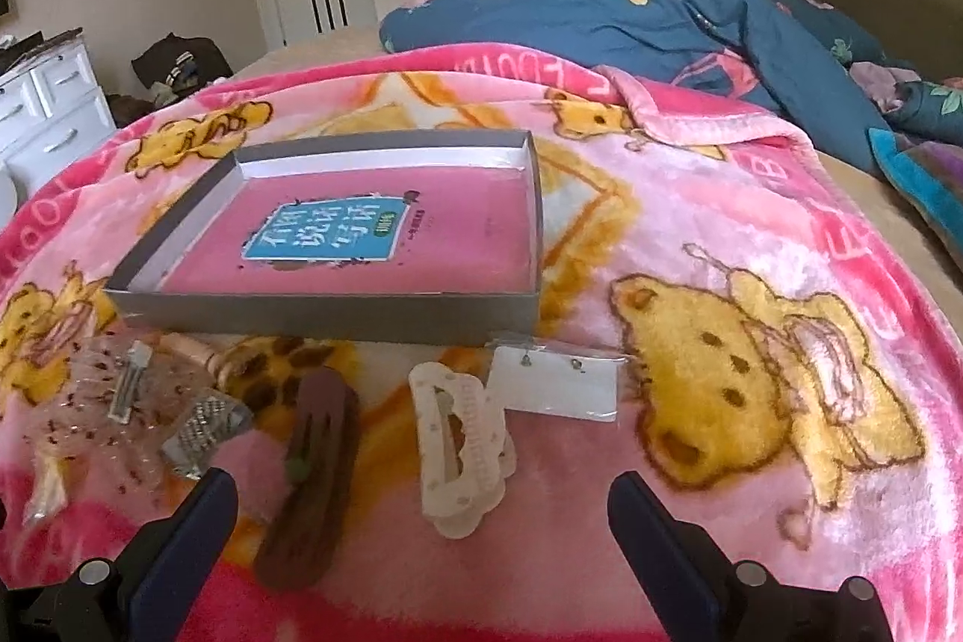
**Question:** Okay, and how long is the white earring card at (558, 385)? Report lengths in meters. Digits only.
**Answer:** 0.067

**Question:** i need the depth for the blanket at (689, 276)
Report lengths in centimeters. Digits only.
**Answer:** 27.3

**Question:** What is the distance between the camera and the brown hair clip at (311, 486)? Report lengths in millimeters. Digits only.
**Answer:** 196

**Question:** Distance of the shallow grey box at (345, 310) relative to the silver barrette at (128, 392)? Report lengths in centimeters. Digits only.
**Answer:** 12.6

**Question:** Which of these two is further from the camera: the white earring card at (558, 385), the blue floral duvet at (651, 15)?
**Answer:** blue floral duvet

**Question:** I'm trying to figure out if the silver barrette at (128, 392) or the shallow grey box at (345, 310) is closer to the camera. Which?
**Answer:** silver barrette

